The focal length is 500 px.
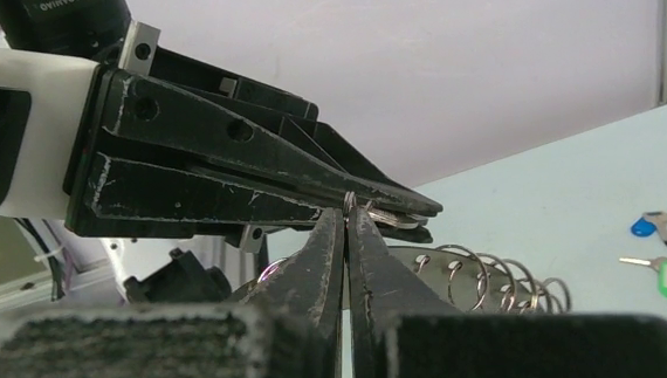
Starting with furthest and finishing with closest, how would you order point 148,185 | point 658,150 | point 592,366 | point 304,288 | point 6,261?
point 6,261, point 658,150, point 148,185, point 304,288, point 592,366

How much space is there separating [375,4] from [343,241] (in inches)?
25.10

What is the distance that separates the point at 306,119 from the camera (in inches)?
9.01

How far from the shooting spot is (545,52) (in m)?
0.761

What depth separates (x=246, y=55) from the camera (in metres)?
0.700

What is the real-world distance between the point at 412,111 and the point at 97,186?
654mm

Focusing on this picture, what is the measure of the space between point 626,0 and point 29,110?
2.753 ft

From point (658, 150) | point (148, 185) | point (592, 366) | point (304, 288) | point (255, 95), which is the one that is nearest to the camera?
point (592, 366)

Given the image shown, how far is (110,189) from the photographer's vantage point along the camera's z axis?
168mm

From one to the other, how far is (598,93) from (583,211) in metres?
0.299

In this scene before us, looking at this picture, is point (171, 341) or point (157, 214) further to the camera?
point (157, 214)

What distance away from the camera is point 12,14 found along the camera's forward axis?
20.5cm

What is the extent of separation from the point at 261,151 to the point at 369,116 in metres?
0.603

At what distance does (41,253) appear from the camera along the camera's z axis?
76.8 centimetres

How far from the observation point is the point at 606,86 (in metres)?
0.803

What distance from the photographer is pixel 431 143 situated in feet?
2.654

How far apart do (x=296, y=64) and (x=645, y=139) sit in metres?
0.511

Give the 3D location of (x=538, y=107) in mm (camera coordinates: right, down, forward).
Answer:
(336, -134, 805)

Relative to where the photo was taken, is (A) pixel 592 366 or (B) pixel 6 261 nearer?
(A) pixel 592 366

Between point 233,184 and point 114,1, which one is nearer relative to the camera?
point 233,184

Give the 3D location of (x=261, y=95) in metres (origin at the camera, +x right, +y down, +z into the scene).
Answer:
(-0.031, -0.040, 0.216)

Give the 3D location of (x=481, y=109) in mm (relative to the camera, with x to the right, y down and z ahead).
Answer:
(237, -128, 793)

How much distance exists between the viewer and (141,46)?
179 mm
